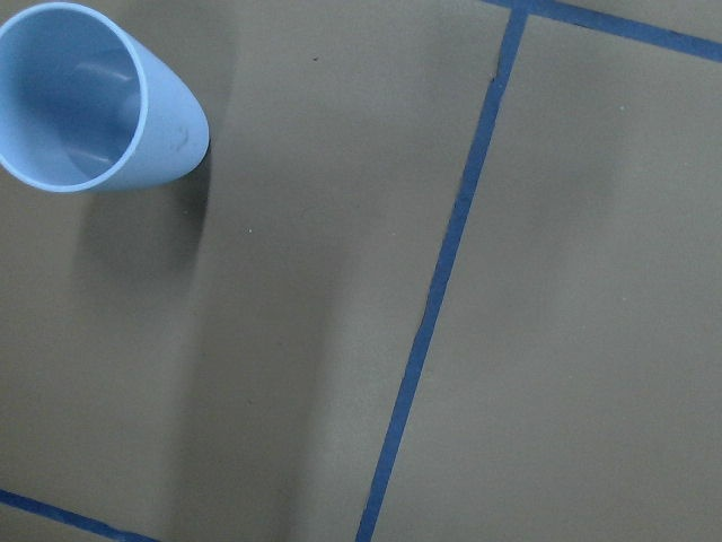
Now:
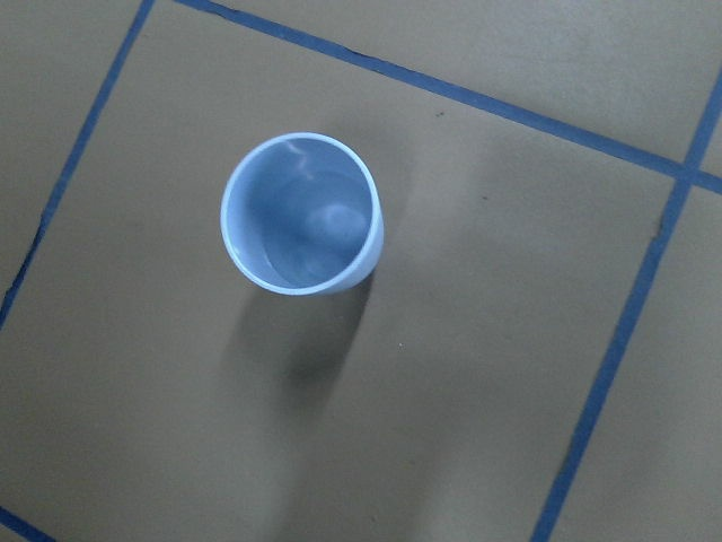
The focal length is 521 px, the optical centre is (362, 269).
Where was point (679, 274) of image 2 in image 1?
[520, 115]
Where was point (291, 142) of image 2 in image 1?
[38, 19]
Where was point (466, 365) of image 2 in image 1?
[319, 241]
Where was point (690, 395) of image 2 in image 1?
[538, 237]
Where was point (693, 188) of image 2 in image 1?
[529, 17]
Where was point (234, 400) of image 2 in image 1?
[95, 313]
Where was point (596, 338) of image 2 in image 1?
[443, 194]
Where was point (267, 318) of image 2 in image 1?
[111, 225]
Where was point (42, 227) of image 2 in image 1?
out of view
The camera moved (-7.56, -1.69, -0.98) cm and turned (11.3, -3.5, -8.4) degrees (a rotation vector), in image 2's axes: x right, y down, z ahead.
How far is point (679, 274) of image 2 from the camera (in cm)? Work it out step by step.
In image 1: (520, 115)
Lens distortion: small
With the camera's turn undone = (520, 115) rotated by (-11.3, 3.5, 8.4) degrees = (563, 246)
Parallax in x = 563 − 679 = -116 px
Pixels from centre = 563 − 362 = 201 px
Depth = (focal length × move right − pixels from centre × move ahead) ÷ parallax = (521 × (-7.56) − 201 × (-0.98)) ÷ (-116) = (-3938.76 − (-196.98)) ÷ (-116) = -3741.78 ÷ (-116) = 32.3 cm
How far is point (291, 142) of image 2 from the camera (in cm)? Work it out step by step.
In image 1: (38, 19)
Lens distortion: small
With the camera's turn undone = (38, 19) rotated by (-11.3, 3.5, 8.4) degrees = (131, 105)
Parallax in x = 131 − 291 = -160 px
Pixels from centre = 131 − 362 = -231 px
Depth = (focal length × move right − pixels from centre × move ahead) ÷ parallax = (521 × (-7.56) − (-231) × (-0.98)) ÷ (-160) = (-3938.76 − 226.38) ÷ (-160) = -4165.14 ÷ (-160) = 26.0 cm
